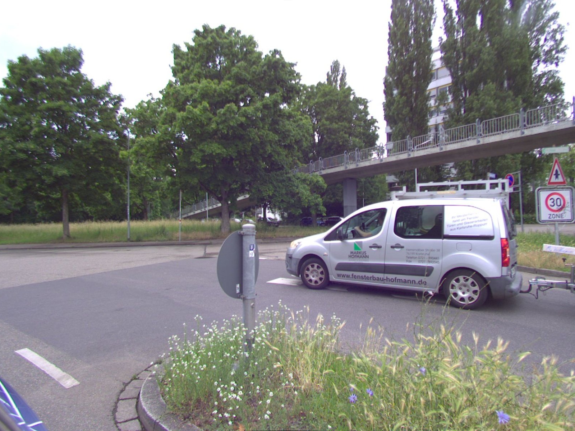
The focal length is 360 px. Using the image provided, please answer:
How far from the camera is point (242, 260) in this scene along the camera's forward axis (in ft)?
39.5

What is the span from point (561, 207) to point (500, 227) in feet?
20.1

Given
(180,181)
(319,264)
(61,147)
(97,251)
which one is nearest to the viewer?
(319,264)

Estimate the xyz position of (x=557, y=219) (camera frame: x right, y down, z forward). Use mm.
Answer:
(7298, 96, 9635)

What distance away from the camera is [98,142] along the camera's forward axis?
70.8 feet

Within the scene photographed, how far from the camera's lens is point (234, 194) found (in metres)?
25.5

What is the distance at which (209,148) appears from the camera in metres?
19.0

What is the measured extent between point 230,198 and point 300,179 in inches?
218

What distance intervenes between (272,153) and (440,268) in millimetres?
16645

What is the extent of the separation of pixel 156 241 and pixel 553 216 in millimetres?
21362

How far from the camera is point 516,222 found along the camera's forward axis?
5.17m

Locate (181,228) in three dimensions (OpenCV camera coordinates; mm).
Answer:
(-8102, 994, 27462)

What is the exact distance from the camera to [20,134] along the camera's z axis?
20769mm

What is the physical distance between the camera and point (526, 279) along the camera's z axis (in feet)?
16.7

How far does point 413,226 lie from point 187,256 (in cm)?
988

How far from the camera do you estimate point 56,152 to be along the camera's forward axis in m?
25.3

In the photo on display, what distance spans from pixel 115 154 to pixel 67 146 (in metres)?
2.60

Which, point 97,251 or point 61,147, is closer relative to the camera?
point 97,251

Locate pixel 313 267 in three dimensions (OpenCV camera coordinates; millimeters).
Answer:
(503, 977, 6975)

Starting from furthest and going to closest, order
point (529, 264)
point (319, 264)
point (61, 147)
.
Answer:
1. point (61, 147)
2. point (319, 264)
3. point (529, 264)

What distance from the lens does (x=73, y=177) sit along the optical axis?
75.0 feet

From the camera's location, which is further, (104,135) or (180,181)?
(180,181)

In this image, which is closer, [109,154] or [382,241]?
[382,241]
